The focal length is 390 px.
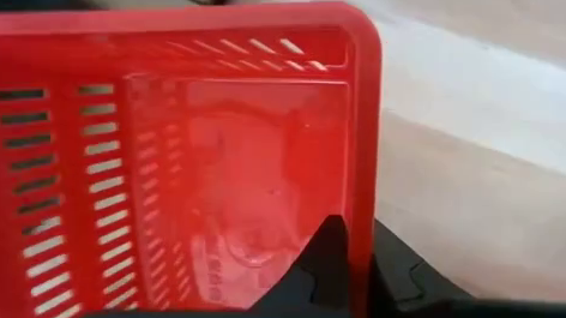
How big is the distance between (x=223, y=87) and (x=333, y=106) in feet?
0.150

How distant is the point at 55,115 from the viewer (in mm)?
139

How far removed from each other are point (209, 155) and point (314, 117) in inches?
1.90

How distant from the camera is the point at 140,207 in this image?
17.0 centimetres

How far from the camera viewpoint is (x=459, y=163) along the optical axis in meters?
0.196

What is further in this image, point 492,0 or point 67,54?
point 492,0

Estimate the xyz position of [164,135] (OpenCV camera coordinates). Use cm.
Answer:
(-5.0, -1.0, 16.9)

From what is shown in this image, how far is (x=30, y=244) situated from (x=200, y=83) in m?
0.084

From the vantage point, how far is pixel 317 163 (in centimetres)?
15.7

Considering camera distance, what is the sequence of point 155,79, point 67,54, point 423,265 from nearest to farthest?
point 423,265 < point 67,54 < point 155,79

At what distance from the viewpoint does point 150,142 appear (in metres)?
0.169

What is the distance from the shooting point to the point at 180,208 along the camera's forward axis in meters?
0.174

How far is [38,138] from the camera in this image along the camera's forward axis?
135mm

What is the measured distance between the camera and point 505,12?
177mm

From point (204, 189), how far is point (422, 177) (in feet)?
0.368

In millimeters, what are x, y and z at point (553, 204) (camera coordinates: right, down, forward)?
(136, 23, 187)

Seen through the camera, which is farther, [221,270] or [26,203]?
[221,270]

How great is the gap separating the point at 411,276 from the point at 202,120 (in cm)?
11.8

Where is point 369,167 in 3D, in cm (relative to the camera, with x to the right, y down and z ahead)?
(1.7, 0.2, 7.6)

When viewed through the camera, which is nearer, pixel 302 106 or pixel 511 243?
pixel 302 106

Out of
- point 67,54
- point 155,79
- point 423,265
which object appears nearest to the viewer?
point 423,265

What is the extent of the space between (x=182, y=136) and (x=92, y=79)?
0.130 ft

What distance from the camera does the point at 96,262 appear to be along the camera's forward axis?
6.06 inches
